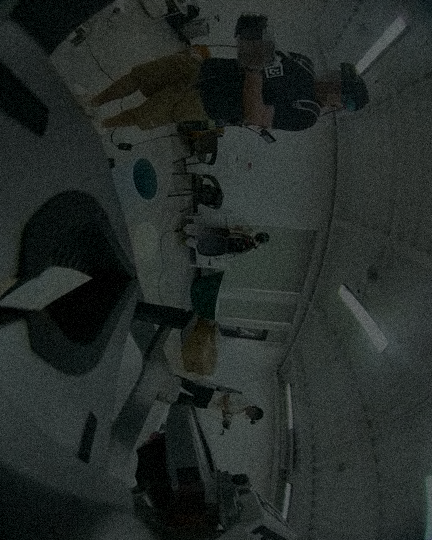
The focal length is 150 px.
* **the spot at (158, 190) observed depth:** 162 cm
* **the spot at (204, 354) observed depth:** 260 cm
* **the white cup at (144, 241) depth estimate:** 29 cm
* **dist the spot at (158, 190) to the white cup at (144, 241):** 170 cm
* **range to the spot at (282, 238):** 282 cm
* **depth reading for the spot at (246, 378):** 432 cm
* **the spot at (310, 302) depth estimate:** 306 cm
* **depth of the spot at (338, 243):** 235 cm
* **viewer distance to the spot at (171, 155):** 173 cm
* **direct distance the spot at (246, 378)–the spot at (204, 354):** 288 cm
